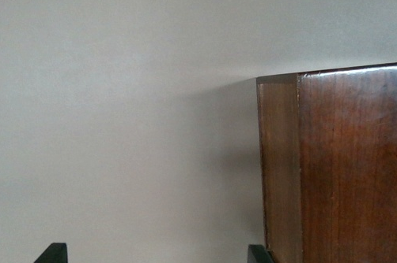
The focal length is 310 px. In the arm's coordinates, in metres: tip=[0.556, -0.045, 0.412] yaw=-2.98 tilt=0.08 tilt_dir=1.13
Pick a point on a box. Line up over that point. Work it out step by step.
Box: at (348, 189)
Going straight down, the gripper lands at: (181, 143)
Error right in the picture ≈ 0.207 m
Error up in the picture ≈ -0.025 m
Picture right, in the arm's axes = (cos(yaw), sin(yaw)) = (cos(-2.98), sin(-2.98)) = (-0.987, -0.161)
Picture up, in the arm's axes = (-sin(yaw), cos(yaw)) = (0.161, -0.987)
Move = error right × picture right + error up × picture up = 0.207 × (-0.987, -0.161) + (-0.025) × (0.161, -0.987) = (-0.208, -0.009) m
New position = tip + move = (0.556, -0.045) + (-0.208, -0.009) = (0.348, -0.054) m
Length of the move = √((-0.208)² + (-0.009)²) = 0.208 m
Already lined up (within 0.02 m)? 0.208 ≥ 0.02, so no
